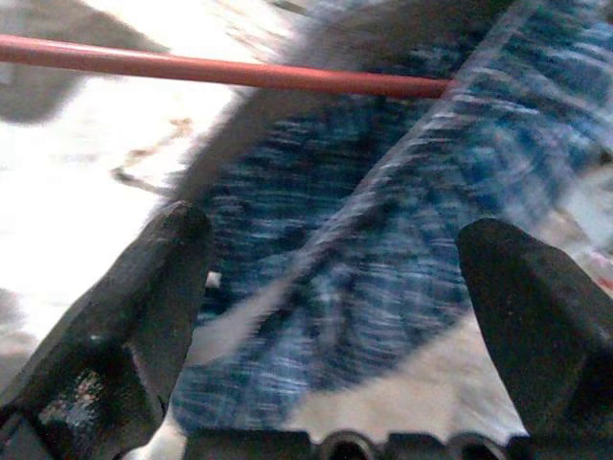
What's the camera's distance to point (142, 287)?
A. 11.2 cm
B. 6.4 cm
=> B
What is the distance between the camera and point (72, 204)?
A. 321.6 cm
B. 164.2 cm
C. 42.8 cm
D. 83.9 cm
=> D
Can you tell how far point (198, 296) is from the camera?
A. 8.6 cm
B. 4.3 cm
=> A
